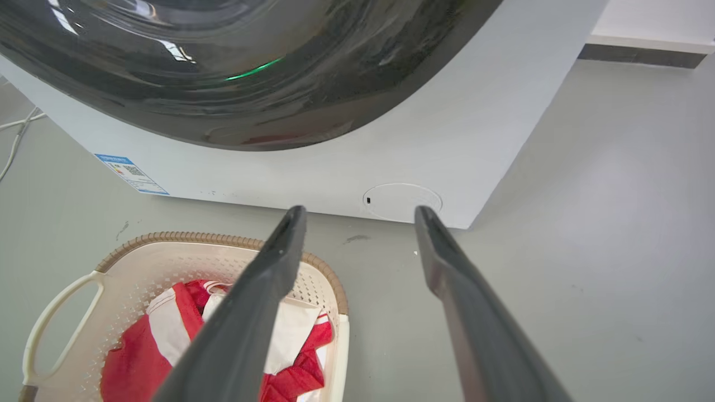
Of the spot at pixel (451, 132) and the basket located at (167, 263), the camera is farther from the basket located at (167, 263).
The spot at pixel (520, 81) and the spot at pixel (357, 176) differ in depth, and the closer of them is the spot at pixel (520, 81).
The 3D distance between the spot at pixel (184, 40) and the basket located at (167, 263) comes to 0.27 metres.
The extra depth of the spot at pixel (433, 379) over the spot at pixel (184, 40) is 0.13 metres.
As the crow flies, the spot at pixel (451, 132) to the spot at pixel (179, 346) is 0.39 metres.
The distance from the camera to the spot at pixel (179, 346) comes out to 0.32 metres.
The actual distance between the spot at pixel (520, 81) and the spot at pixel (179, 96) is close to 0.30 metres.
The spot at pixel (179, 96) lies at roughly 0.26 metres from the camera.
